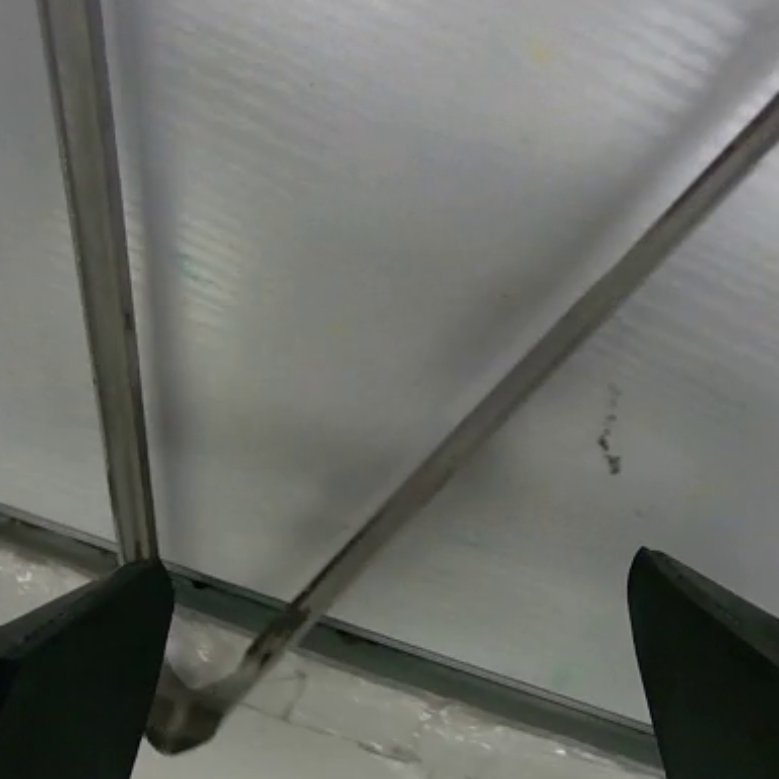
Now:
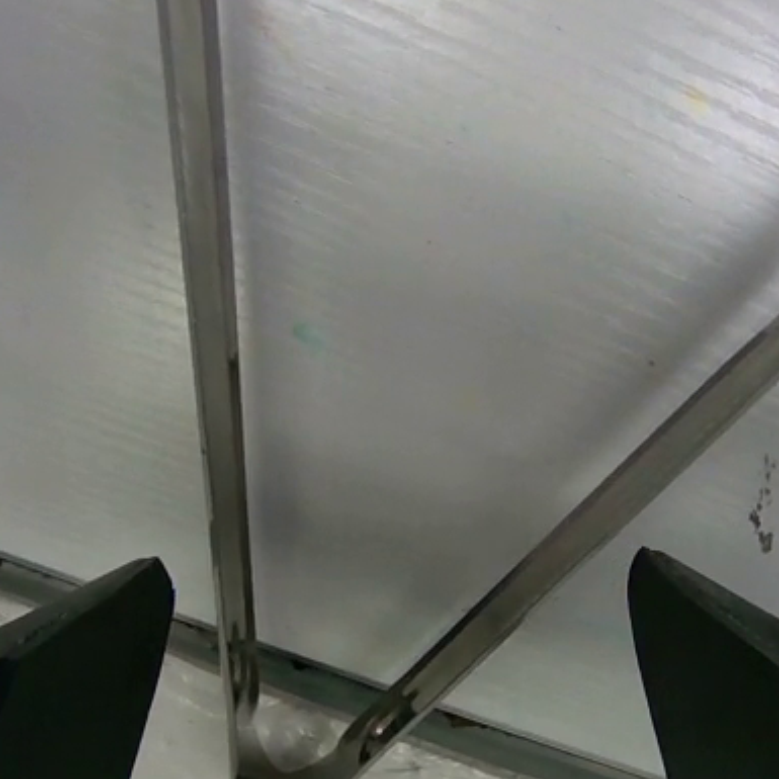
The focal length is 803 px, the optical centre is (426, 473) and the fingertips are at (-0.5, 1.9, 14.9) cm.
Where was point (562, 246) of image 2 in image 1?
[420, 186]
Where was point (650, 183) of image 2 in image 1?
[500, 128]
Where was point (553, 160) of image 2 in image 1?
[411, 104]
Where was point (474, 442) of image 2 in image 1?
[348, 371]
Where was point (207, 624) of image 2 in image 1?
[110, 545]
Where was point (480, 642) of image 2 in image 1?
[360, 559]
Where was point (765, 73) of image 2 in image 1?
[600, 28]
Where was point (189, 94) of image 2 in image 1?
[71, 43]
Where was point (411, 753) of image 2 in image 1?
[298, 662]
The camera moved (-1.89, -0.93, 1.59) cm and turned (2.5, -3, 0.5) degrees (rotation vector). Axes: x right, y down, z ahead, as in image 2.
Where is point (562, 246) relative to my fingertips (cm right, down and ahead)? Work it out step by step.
Same point in image 1: (420, 186)
Lens distortion: small
Corrected for the turn = (420, 186) rotated by (-2.5, 3, -0.5) degrees = (460, 225)
Shift in x = 460 − 562 = -102 px
Pixels from centre = 460 − 426 = 34 px
Depth = (focal length × move right − pixels from centre × move ahead) / shift = (803 × (-1.89) − 34 × 1.59) / (-102) = (-1517.67 − 54.06) / (-102) = -1571.73 / (-102) = 15.4 cm
Right of the camera = (x − centre x) × depth / focal length = (562 − 426) × 15.4 / 803 = 2.6 cm
Down from the camera = (y − centre y) × depth / focal length = (246 − 473) × 15.4 / 803 = -4.4 cm
From the fingertips = (right, down, depth) − fingertips = (2.6, -4.4, 15.4) − (-0.5, 1.9, 14.9) = (3.1, -6.3, 0.5) cm
Between the fingers? no
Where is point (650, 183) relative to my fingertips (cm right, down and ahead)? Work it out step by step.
Same point in image 1: (500, 128)
Lens distortion: small
Corrected for the turn = (500, 128) rotated by (-2.5, 3, -0.5) degrees = (538, 166)
Shift in x = 538 − 650 = -112 px
Pixels from centre = 538 − 426 = 112 px
Depth = (focal length × move right − pixels from centre × move ahead) / shift = (803 × (-1.89) − 112 × 1.59) / (-112) = (-1517.67 − 178.08) / (-112) = -1695.75 / (-112) = 15.1 cm
Right of the camera = (x − centre x) × depth / focal length = (650 − 426) × 15.1 / 803 = 4.2 cm
Down from the camera = (y − centre y) × depth / focal length = (183 − 473) × 15.1 / 803 = -5.5 cm
From the fingertips = (right, down, depth) − fingertips = (4.2, -5.5, 15.1) − (-0.5, 1.9, 14.9) = (4.7, -7.4, 0.2) cm
Between the fingers? no
